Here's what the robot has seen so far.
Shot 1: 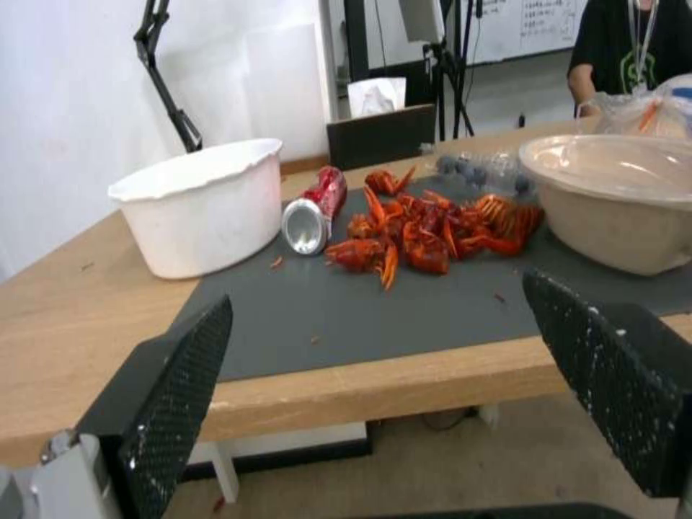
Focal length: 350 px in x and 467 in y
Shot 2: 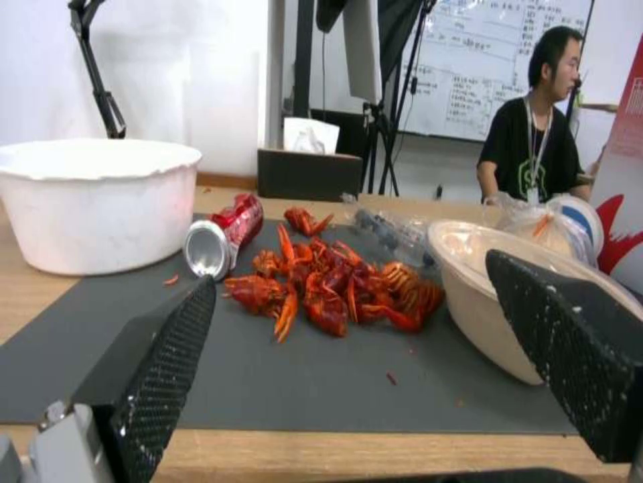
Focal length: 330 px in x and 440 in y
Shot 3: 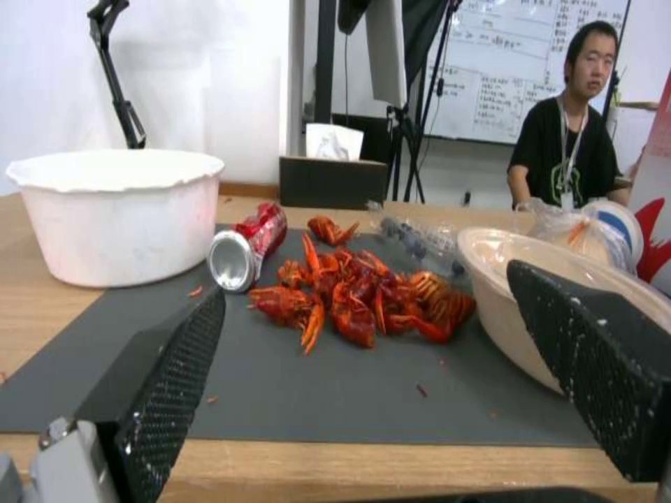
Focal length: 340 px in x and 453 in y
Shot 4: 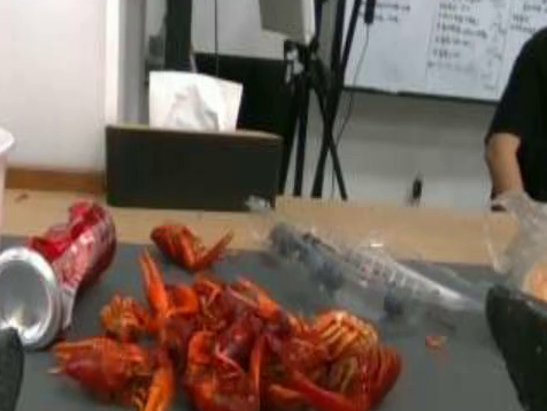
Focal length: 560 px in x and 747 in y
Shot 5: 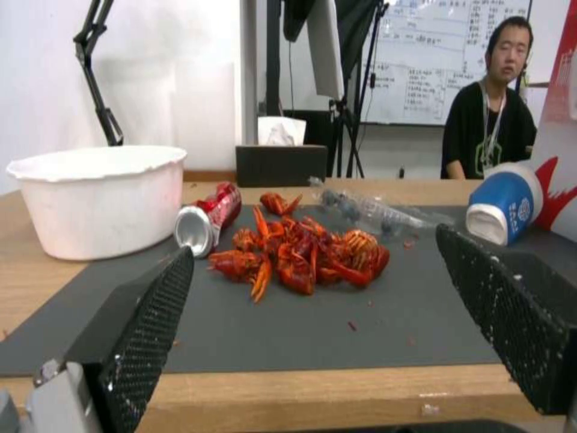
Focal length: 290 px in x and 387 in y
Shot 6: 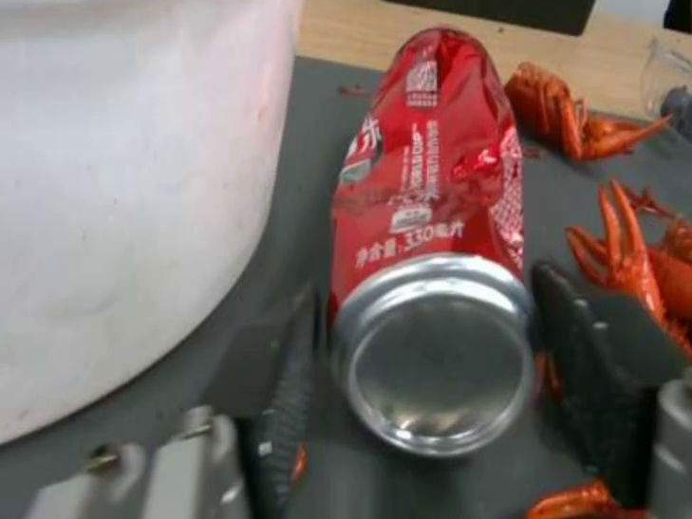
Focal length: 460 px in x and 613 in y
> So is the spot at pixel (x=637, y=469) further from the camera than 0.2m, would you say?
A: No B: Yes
A: No
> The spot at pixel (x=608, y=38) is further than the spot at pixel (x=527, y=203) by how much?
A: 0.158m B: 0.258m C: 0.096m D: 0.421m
B: 0.258m
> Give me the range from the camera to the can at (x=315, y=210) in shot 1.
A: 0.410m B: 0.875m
A: 0.410m
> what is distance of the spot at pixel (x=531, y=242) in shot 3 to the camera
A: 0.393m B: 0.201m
A: 0.393m
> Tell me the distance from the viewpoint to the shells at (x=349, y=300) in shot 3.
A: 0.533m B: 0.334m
B: 0.334m
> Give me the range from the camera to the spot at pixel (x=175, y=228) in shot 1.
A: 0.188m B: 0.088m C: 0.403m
C: 0.403m
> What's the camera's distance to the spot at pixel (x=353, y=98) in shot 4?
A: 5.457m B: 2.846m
B: 2.846m
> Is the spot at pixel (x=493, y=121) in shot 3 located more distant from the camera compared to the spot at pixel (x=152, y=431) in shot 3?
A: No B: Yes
B: Yes
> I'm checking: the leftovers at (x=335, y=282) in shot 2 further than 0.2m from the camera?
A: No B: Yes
B: Yes
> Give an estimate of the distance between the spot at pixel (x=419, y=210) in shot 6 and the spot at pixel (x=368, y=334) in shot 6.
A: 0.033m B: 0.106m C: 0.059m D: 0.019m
A: 0.033m
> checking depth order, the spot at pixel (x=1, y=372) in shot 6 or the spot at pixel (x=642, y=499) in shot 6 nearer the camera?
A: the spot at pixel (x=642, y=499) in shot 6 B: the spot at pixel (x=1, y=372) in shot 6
A: the spot at pixel (x=642, y=499) in shot 6
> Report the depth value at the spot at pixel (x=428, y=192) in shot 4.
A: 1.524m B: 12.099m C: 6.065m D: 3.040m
D: 3.040m
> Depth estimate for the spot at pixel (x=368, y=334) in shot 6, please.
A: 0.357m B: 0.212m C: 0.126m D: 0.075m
C: 0.126m
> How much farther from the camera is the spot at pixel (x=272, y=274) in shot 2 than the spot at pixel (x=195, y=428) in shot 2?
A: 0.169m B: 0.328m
A: 0.169m
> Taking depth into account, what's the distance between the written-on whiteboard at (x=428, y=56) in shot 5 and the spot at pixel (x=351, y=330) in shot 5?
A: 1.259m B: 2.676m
B: 2.676m
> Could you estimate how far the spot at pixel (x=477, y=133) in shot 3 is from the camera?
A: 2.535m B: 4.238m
A: 2.535m
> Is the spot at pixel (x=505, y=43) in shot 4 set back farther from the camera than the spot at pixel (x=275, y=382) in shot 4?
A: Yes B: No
A: Yes
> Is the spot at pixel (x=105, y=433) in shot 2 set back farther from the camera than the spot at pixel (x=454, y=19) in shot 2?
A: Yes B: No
B: No
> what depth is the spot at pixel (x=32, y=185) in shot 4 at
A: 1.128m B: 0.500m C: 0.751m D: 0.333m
C: 0.751m
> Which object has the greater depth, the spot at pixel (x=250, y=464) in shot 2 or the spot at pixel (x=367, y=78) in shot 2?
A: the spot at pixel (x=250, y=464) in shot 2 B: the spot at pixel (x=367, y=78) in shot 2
B: the spot at pixel (x=367, y=78) in shot 2
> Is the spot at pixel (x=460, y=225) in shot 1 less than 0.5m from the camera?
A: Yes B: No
A: Yes
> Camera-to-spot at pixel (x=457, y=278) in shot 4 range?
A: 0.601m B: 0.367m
A: 0.601m
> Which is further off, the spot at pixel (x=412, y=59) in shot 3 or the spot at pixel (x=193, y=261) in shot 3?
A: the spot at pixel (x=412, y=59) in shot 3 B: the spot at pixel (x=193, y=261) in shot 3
A: the spot at pixel (x=412, y=59) in shot 3
